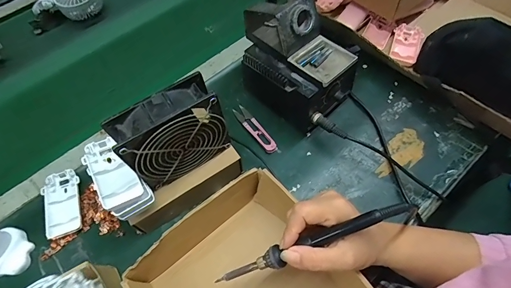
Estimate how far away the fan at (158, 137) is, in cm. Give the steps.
Opposite edges: (116, 153), (217, 97)
True span parallel to the image plane ≈ 14.0 cm
Span in pixels = √((217 - 116)² + (153 - 97)²) = 115 px
Focal length ≈ 310 px
Depth = focal length × true span / span in pixels = 310 × 14.0 / 115 = 37.7 cm
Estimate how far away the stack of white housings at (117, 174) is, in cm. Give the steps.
Opposite edges: (86, 144), (138, 213)
True span parallel to the image plane ≈ 10.6 cm
Span in pixels = √((138 - 86)² + (213 - 144)²) = 86 px
Depth = focal length × true span / span in pixels = 310 × 10.6 / 86 = 38.2 cm
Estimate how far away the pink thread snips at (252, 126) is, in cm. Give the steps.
Opposite edges: (234, 109), (272, 153)
True span parallel to the image plane ≈ 9.4 cm
Span in pixels = √((272 - 234)² + (153 - 109)²) = 58 px
Depth = focal length × true span / span in pixels = 310 × 9.4 / 58 = 50.2 cm
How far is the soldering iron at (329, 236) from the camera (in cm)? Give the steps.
Opposite edges: (215, 280), (418, 210)
True span parallel to the image plane ≈ 21.2 cm
Span in pixels = √((418 - 215)² + (280 - 210)²) = 215 px
Depth = focal length × true span / span in pixels = 310 × 21.2 / 215 = 30.6 cm
